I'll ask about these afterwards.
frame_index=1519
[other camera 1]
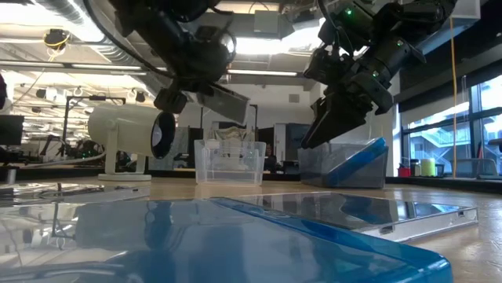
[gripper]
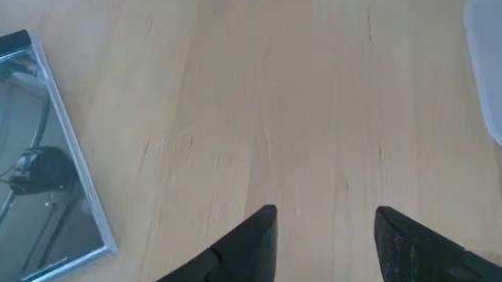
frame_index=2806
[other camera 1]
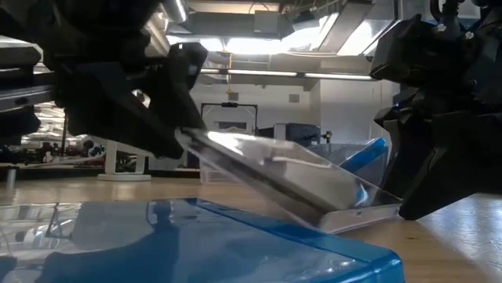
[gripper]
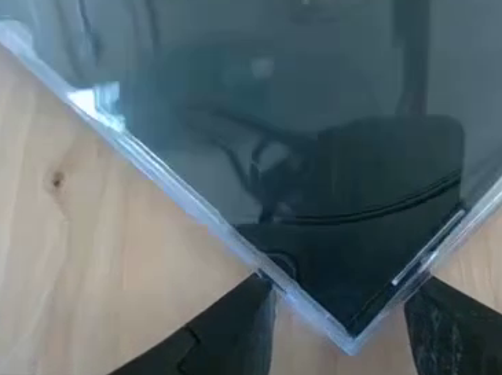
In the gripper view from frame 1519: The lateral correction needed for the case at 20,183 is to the left.
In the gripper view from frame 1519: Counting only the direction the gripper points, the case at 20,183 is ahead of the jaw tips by two inches.
